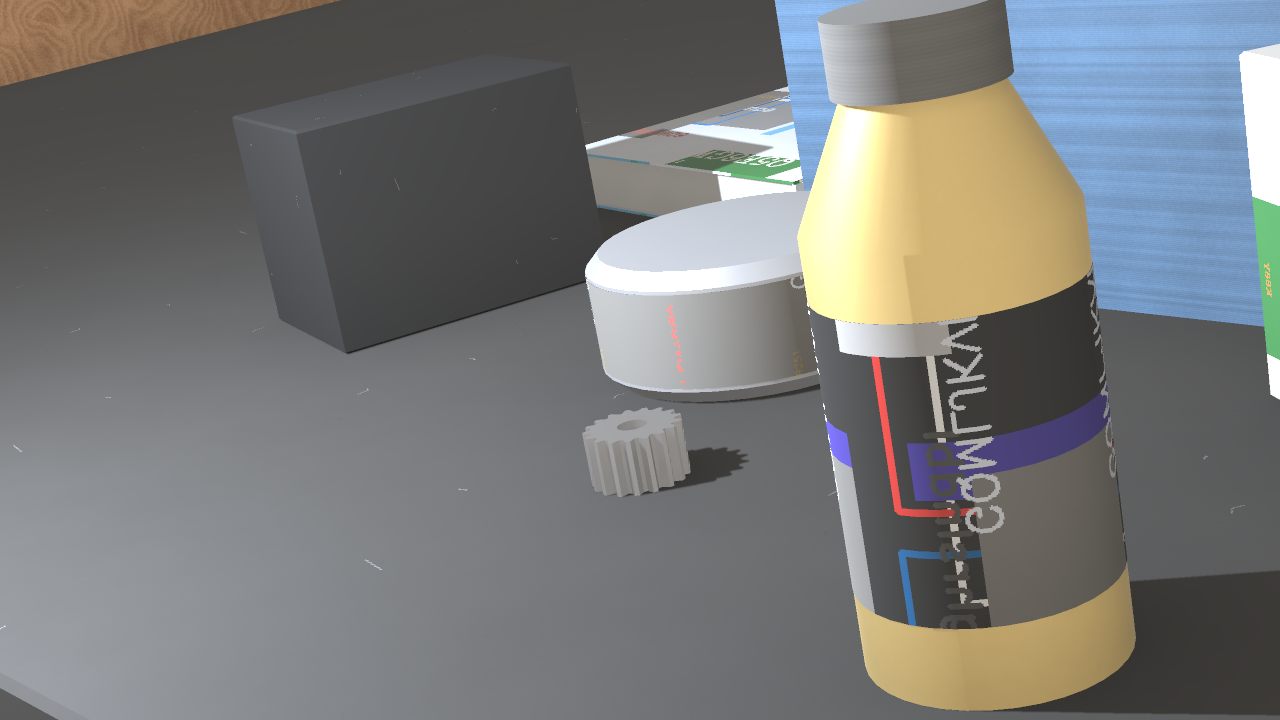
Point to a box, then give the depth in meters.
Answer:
(421, 197), 0.631 meters

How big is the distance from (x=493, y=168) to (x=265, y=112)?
8.1cm

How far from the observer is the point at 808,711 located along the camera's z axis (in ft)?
1.143

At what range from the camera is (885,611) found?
0.342m

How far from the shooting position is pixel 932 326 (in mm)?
318

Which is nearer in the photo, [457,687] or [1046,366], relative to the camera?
[1046,366]

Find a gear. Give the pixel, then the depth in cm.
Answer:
(636, 451), 46.3 cm

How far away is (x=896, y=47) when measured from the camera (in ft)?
1.032

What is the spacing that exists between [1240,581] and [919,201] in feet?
0.343

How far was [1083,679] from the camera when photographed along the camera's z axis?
0.338 m

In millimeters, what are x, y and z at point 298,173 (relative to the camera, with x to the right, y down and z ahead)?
(-104, -57, 618)

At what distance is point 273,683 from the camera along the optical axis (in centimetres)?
40.0

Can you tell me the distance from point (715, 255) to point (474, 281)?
0.468 ft

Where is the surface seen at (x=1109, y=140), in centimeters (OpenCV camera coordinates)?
(12.0, -5.6, 51.8)

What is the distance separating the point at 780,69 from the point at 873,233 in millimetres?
697

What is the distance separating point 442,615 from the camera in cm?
41.7

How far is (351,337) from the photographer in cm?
62.8

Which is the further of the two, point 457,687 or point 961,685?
point 457,687

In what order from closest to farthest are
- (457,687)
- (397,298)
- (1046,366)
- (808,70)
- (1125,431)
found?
1. (1046,366)
2. (457,687)
3. (1125,431)
4. (808,70)
5. (397,298)
